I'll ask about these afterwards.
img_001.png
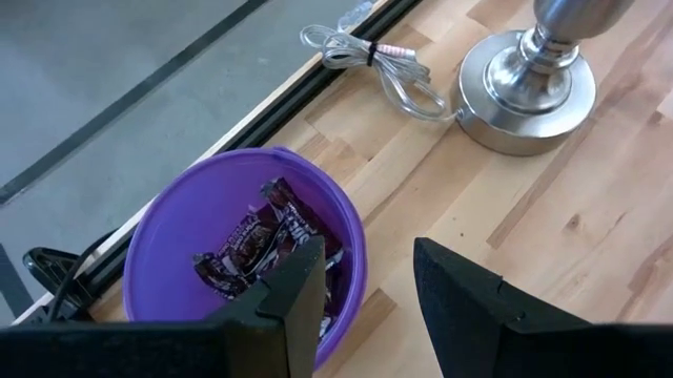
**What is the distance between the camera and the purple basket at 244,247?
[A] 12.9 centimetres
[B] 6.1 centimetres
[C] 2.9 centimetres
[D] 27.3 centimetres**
[D]

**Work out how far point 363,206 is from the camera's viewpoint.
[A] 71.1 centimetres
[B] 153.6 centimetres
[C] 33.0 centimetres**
[C]

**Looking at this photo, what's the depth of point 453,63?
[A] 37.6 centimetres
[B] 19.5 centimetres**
[A]

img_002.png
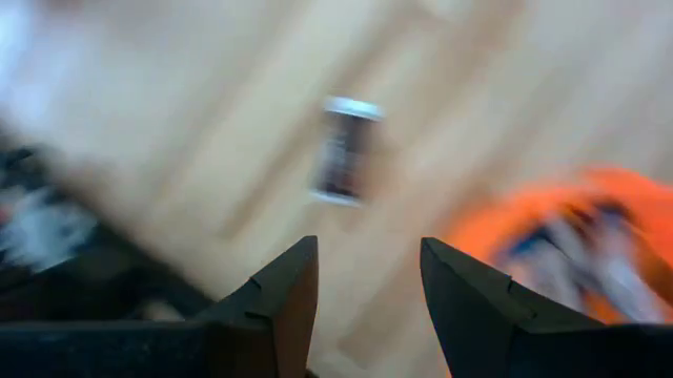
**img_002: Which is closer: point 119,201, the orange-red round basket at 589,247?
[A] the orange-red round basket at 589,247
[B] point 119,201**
[A]

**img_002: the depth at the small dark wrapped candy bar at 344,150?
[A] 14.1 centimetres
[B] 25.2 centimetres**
[B]

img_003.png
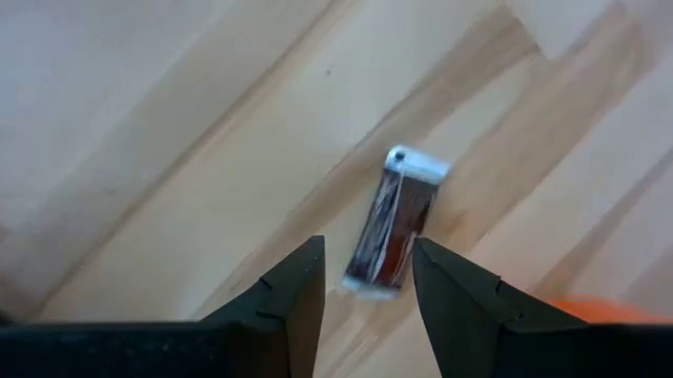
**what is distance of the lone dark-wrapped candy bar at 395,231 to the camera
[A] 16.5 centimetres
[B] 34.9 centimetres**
[A]

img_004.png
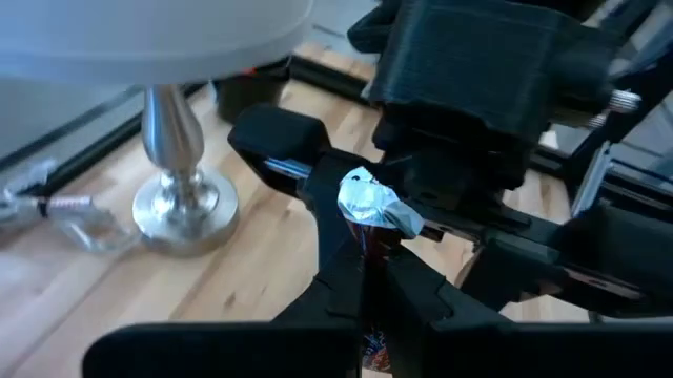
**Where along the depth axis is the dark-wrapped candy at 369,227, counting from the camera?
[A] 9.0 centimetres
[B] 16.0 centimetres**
[A]

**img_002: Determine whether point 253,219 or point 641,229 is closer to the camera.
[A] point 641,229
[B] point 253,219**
[A]

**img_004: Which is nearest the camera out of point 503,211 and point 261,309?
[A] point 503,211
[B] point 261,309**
[A]

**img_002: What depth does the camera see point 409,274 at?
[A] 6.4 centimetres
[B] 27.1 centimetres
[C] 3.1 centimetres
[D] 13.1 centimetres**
[B]

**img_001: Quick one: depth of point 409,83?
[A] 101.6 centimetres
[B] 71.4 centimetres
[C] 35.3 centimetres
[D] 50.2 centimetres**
[C]

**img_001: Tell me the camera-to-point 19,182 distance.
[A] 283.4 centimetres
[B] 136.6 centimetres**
[B]

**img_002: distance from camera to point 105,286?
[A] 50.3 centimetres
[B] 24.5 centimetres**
[B]

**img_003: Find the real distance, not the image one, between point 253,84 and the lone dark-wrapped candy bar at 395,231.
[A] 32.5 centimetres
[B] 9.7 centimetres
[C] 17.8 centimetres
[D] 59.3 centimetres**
[B]

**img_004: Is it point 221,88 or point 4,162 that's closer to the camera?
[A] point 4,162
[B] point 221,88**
[B]

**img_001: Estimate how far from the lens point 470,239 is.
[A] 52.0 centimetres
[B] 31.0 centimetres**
[B]

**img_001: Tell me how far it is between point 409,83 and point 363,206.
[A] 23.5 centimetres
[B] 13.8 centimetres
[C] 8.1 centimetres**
[B]

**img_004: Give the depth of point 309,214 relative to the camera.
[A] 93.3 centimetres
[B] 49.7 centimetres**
[B]

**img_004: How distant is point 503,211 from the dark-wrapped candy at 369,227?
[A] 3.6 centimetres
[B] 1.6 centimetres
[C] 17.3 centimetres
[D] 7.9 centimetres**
[D]

